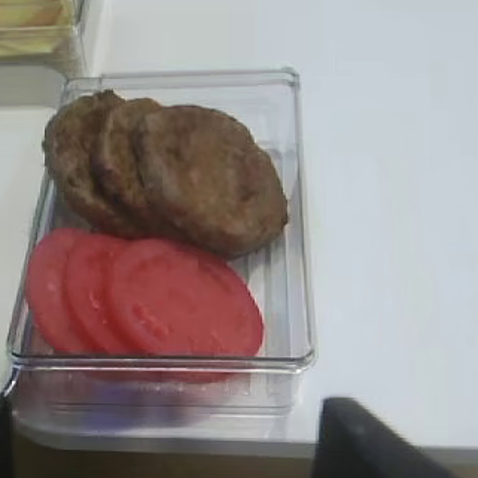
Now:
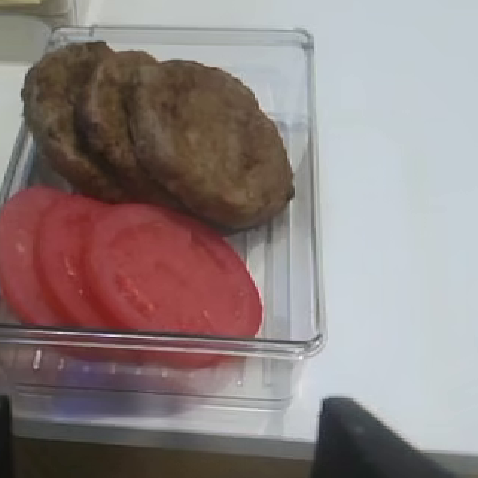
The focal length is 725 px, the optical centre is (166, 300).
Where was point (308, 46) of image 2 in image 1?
[295, 84]
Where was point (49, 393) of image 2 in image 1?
[81, 410]
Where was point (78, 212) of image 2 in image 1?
[97, 249]
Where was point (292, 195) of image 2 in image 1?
[287, 221]
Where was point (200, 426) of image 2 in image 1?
[212, 433]
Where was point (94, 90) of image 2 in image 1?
[106, 139]
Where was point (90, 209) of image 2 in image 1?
[108, 246]
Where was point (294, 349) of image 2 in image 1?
[290, 365]
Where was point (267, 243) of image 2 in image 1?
[266, 265]
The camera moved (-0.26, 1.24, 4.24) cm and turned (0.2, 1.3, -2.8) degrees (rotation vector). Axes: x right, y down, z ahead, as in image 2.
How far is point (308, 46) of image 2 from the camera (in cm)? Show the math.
Match in image 1: (295, 84)
Lens distortion: small
Corrected for the turn = (295, 84) rotated by (-0.2, -1.3, 2.8) degrees = (288, 94)
Parallax in y = 94 - 46 = 48 px
Pixels from centre = 94 - 300 = -206 px
Depth = (focal length · move down - pixels from centre · move ahead) / parallax = (725 · 1.24 - (-206) · 4.24) / 48 = (899 - (-873.44)) / 48 = 1772.44 / 48 = 36.9 cm
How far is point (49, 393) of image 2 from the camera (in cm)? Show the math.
Match in image 1: (81, 410)
Lens distortion: small
Corrected for the turn = (81, 410) rotated by (-0.2, -1.3, 2.8) degrees = (59, 408)
Parallax in y = 408 - 393 = 15 px
Pixels from centre = 408 - 300 = 108 px
Depth = (focal length · move down - pixels from centre · move ahead) / parallax = (725 · 1.24 - 108 · 4.24) / 15 = (899 - 457.92) / 15 = 441.08 / 15 = 29.4 cm
